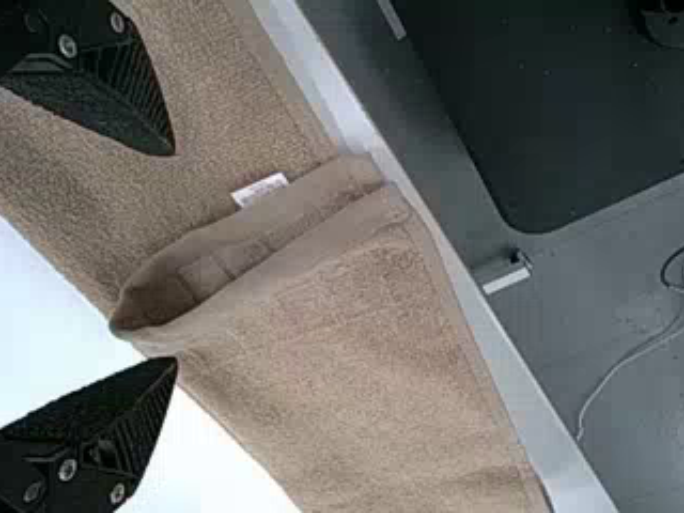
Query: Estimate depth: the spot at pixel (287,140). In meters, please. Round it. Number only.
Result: 0.21
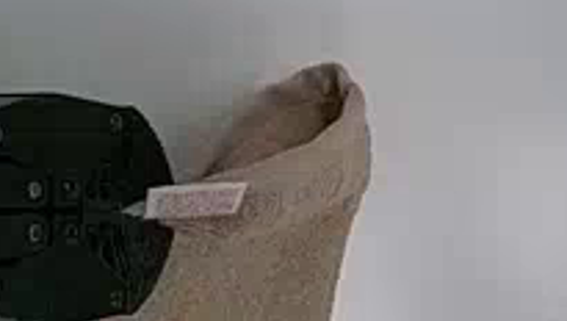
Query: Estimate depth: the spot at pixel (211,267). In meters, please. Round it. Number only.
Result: 0.26
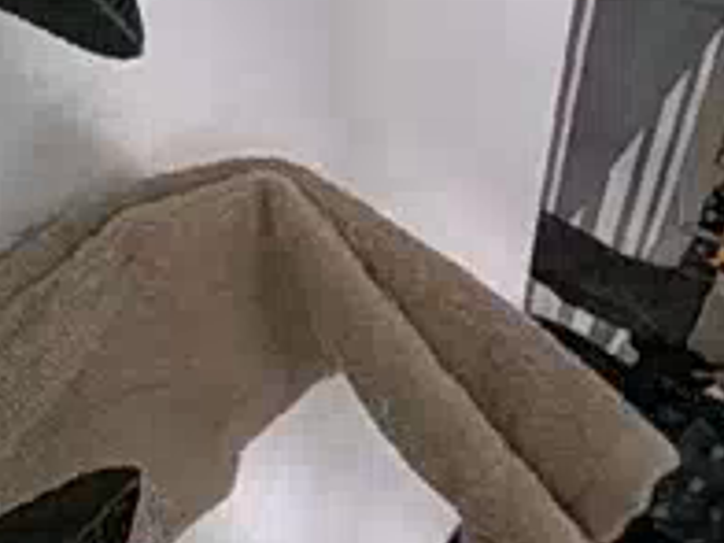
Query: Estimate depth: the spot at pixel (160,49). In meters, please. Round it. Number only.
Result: 0.26
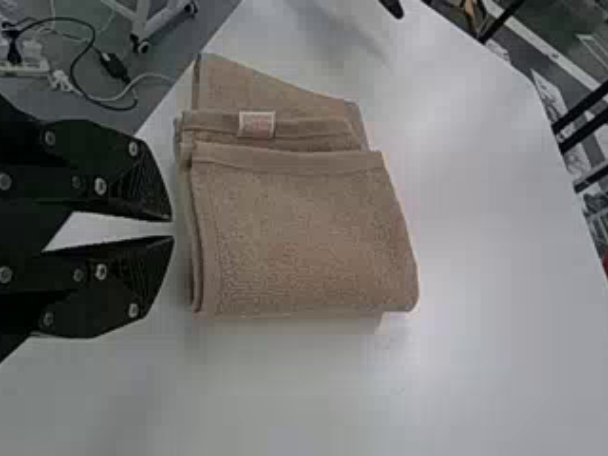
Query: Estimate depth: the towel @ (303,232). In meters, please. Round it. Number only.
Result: 0.30
